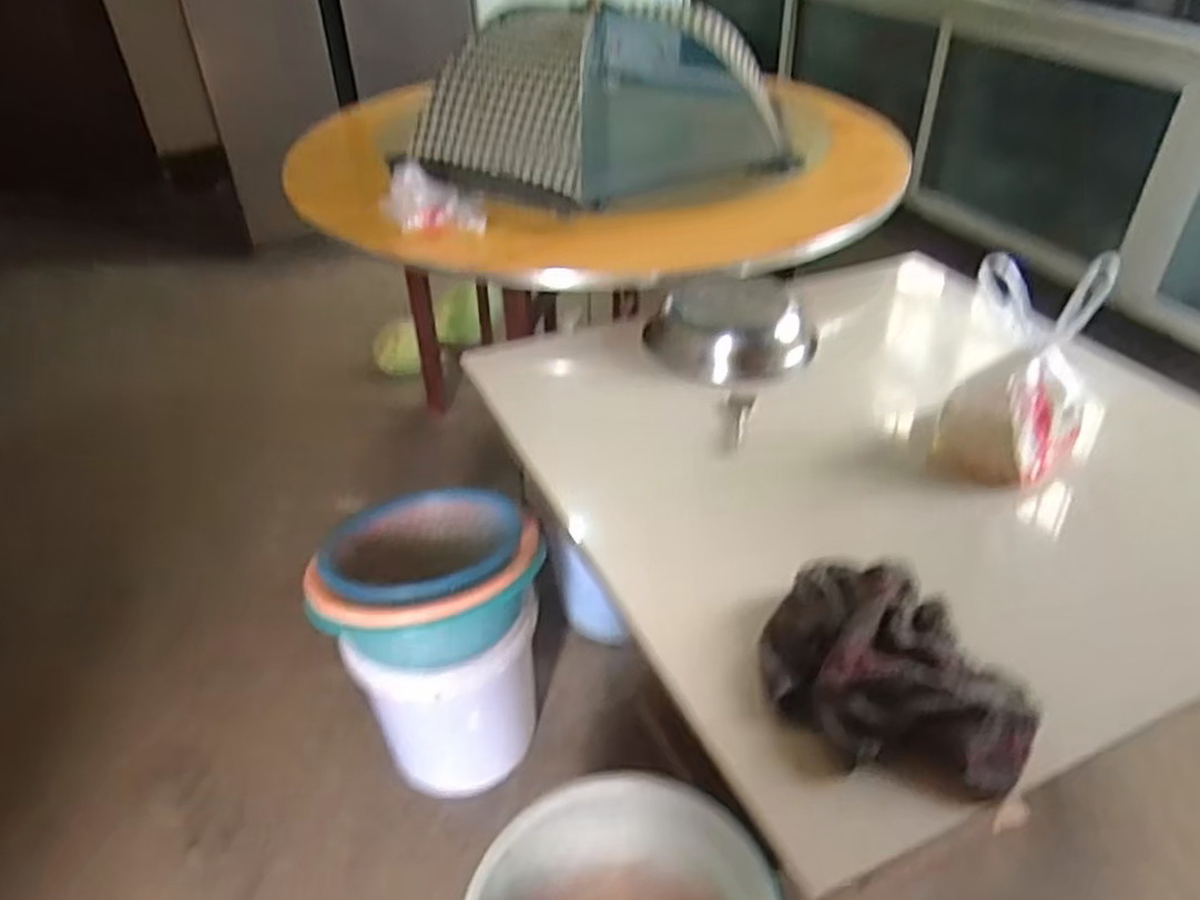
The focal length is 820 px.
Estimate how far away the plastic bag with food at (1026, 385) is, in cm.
87.9
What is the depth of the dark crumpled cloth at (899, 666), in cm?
64.5
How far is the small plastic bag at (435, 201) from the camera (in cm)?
125.7
